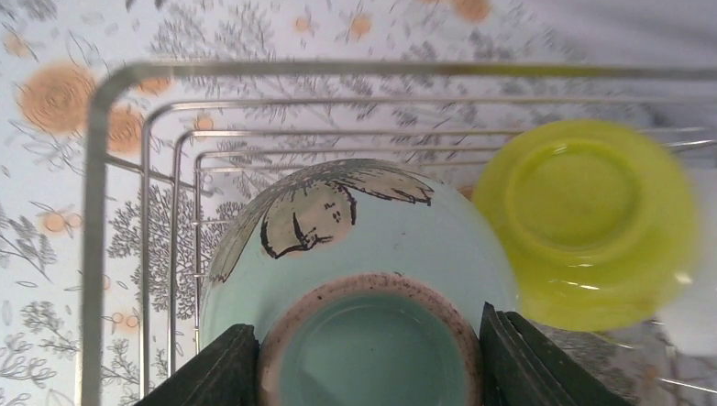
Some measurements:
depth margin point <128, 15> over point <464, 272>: 152 millimetres
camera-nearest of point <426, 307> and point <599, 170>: point <426, 307>
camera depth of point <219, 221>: 252 millimetres
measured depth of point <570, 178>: 184 millimetres
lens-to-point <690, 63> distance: 267 millimetres
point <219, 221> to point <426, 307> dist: 194 millimetres
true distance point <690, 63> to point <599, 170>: 166 millimetres
